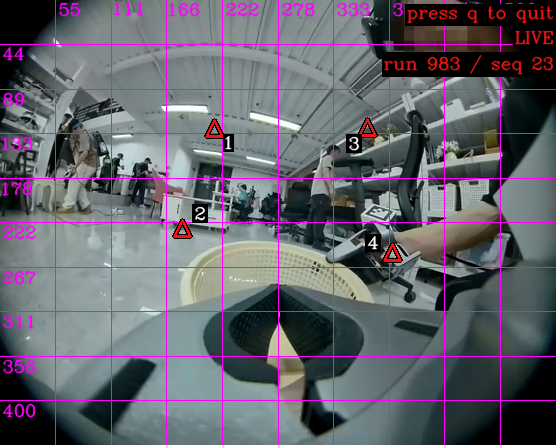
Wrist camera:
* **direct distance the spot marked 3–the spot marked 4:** 2.2 m.
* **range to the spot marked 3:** 1.4 m.
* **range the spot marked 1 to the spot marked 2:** 3.8 m.
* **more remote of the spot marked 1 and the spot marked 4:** The spot marked 1.
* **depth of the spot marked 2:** 1.6 m.
